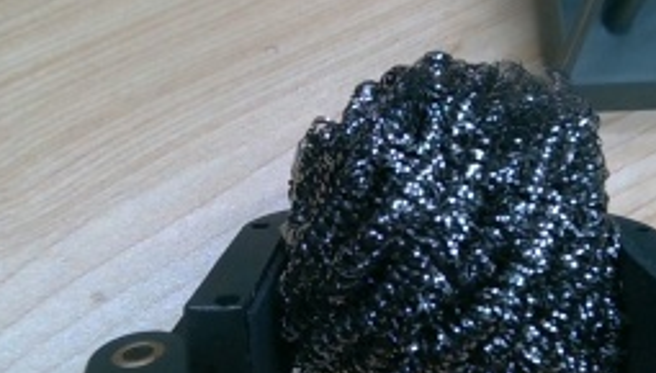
lens-to-surface at x=446, y=268 distance: 6.9 cm
nearer of the surface at x=616, y=250 and the surface at x=83, y=348: the surface at x=616, y=250
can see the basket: no
the dark steel wool scrubber at x=451, y=261 vs the surface at x=173, y=304 nearer camera: the dark steel wool scrubber at x=451, y=261
